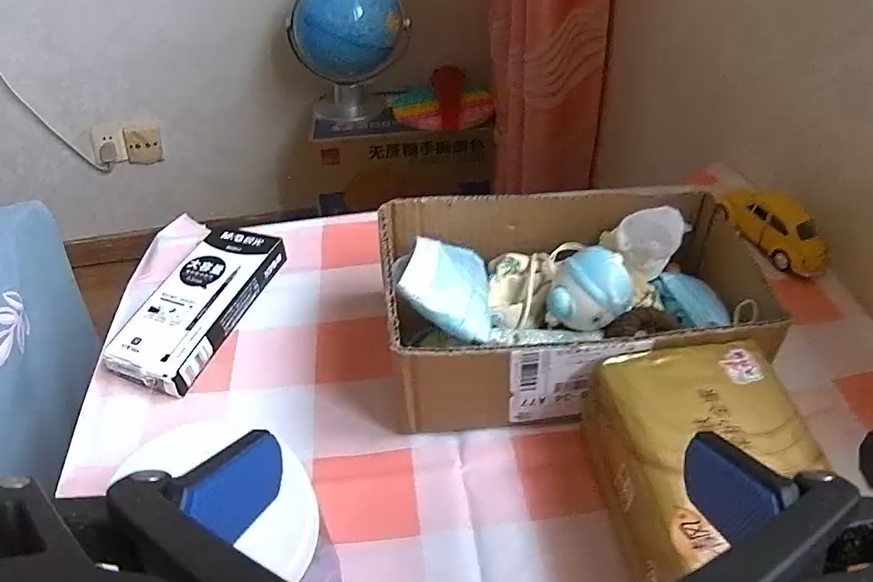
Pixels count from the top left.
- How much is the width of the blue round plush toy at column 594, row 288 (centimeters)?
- Approx. 5.3 centimetres.
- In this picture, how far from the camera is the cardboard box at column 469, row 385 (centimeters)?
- Approx. 31.3 centimetres.
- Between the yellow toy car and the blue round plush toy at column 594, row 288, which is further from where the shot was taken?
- The yellow toy car.
